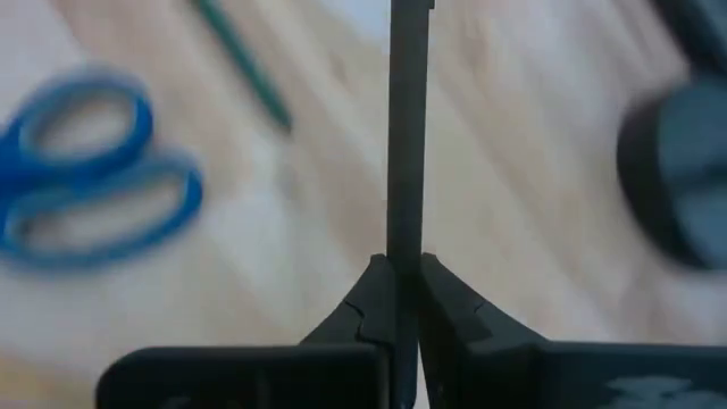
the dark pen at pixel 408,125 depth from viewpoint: 3.7 in
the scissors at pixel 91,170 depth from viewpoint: 5.7 in
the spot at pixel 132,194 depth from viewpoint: 6.1 in
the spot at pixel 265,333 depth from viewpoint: 6.4 in
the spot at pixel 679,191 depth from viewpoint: 9.6 in
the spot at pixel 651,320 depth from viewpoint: 9.6 in
